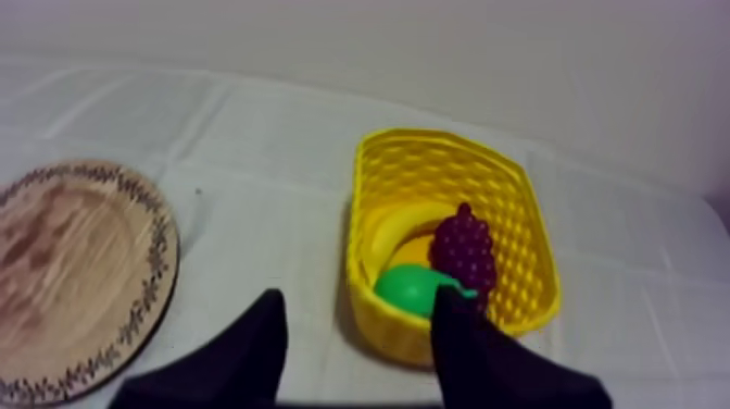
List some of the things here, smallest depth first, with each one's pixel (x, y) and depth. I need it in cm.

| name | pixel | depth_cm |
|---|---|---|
| green toy vegetable | [412, 288] | 33.6 |
| round wooden plate | [89, 249] | 35.6 |
| purple toy grapes | [462, 244] | 39.5 |
| yellow toy banana | [384, 234] | 41.2 |
| yellow plastic basket | [393, 166] | 42.7 |

